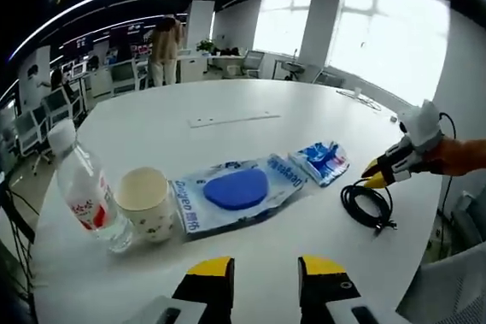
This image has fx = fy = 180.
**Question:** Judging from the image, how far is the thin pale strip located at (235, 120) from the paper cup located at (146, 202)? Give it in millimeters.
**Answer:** 384 mm

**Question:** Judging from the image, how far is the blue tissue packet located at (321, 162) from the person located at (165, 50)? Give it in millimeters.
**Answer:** 2478 mm

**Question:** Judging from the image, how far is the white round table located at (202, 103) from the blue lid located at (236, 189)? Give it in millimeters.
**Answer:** 450 mm

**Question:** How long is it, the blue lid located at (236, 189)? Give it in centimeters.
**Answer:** 10.3 cm

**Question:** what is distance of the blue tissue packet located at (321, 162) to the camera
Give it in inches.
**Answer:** 14.4 in

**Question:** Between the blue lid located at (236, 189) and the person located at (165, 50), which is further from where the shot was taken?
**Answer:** The person

